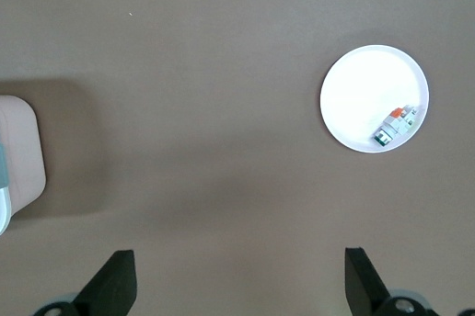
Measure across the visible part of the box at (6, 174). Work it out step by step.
Real size ≈ 21.5 cm
Edges: (6, 95), (6, 228)
Apparent size = 228 - 95 = 133 px
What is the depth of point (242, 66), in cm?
61.9
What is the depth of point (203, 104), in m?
0.629
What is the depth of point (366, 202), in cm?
65.0
